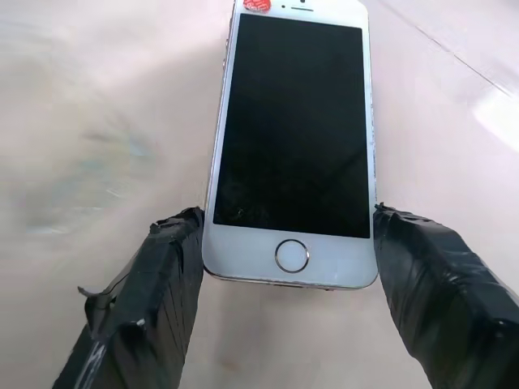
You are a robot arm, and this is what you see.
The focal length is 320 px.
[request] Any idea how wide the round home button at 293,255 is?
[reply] 1.0 cm
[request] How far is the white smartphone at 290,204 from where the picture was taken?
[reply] 10.2 cm
